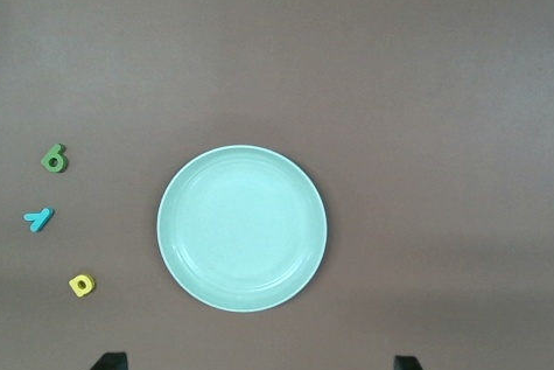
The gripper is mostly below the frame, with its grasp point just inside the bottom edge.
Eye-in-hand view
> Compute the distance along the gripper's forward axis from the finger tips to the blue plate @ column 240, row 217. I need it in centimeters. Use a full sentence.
Ignoring sideways offset, the blue plate @ column 240, row 217 is ahead of the fingertips along the gripper's pointing direction by 38.5 cm.
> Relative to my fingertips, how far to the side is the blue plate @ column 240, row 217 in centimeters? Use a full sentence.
To be in line with the blue plate @ column 240, row 217, the fingertips should slide 5.0 cm left.
